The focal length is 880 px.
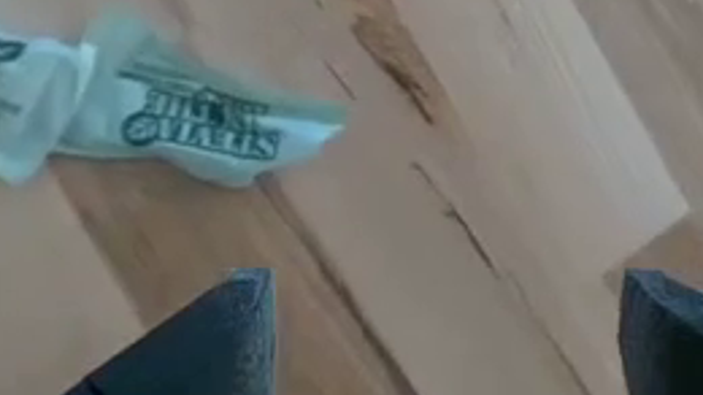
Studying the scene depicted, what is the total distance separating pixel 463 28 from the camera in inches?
8.45

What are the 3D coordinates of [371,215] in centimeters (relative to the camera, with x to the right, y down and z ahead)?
(0.5, 0.4, 20.6)

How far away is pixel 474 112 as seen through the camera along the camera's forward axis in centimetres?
21.4

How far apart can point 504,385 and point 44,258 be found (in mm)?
109

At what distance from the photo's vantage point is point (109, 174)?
0.624 ft

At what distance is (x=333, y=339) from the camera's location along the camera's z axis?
0.202m

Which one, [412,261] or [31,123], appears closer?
[31,123]

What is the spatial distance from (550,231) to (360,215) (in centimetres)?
4.9

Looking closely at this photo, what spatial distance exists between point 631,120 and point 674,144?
14 mm

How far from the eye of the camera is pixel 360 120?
8.12 inches

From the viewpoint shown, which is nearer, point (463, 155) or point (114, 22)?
point (114, 22)

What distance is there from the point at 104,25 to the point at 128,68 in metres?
0.011

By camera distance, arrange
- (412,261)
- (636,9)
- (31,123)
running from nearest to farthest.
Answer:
(31,123) < (412,261) < (636,9)

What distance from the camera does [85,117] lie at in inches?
7.40

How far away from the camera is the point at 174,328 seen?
89 millimetres

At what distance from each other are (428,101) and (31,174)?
9.1 centimetres

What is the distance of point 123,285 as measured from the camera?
0.622ft

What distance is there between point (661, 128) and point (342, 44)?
8.9cm

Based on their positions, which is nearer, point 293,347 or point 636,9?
point 293,347

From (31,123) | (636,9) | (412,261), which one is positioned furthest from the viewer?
(636,9)

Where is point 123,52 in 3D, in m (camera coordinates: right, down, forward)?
(-0.050, -0.032, 0.191)

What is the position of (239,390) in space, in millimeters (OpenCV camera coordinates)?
(-11, 19, 87)

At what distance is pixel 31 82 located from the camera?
0.595 feet
